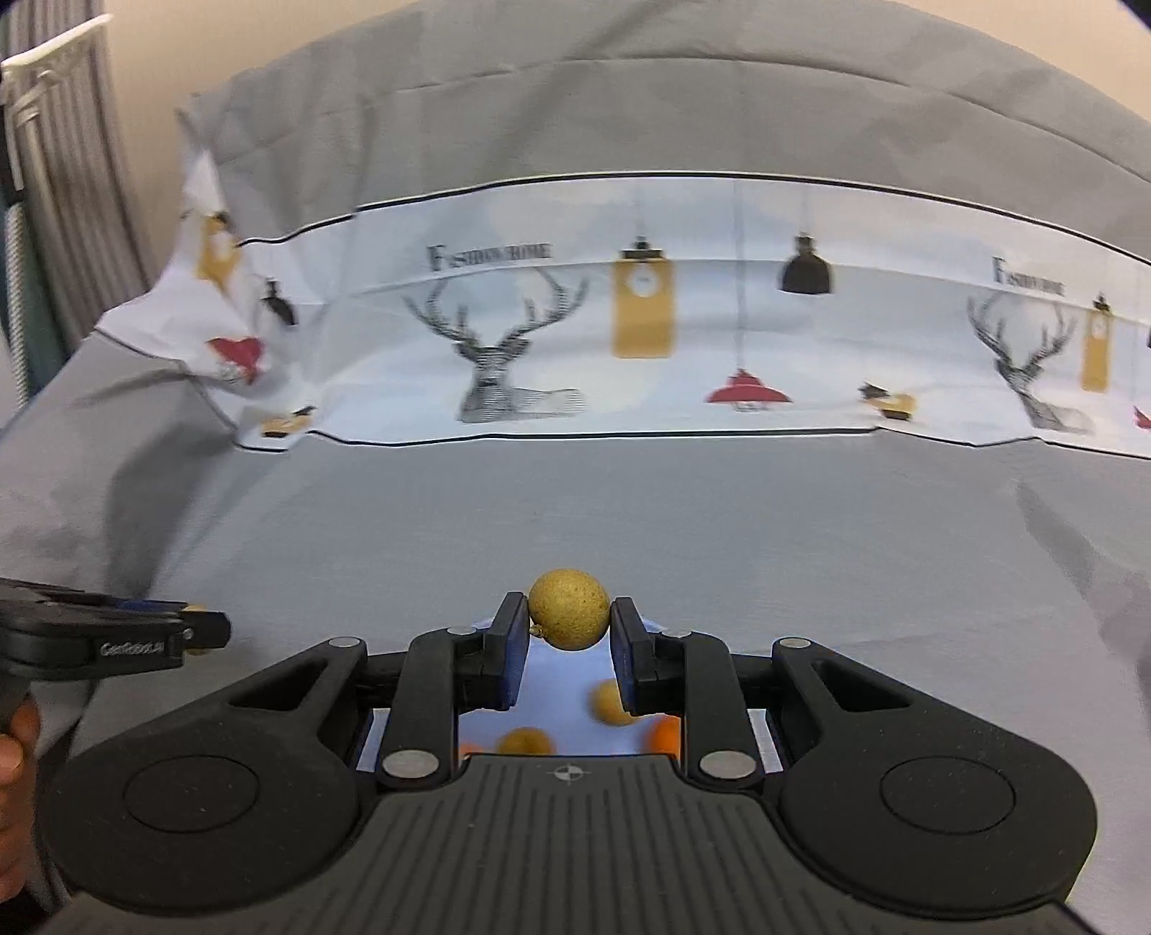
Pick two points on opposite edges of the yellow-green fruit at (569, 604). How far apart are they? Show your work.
Actual span ≈ 2.1 cm
Opposite edges: (569, 569), (569, 650)
Span in pixels = 650 − 569 = 81 px
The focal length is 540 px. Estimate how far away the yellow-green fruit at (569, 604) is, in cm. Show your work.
Distance = focal length × actual span / span in pixels = 540 × 2.1 / 81 = 14.0 cm
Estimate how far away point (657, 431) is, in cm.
46.4
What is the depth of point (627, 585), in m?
0.348
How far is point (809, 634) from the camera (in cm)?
30.2
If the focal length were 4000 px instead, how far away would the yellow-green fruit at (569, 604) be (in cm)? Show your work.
Distance = focal length × actual span / span in pixels = 4000 × 2.1 / 81 = 103.7 cm
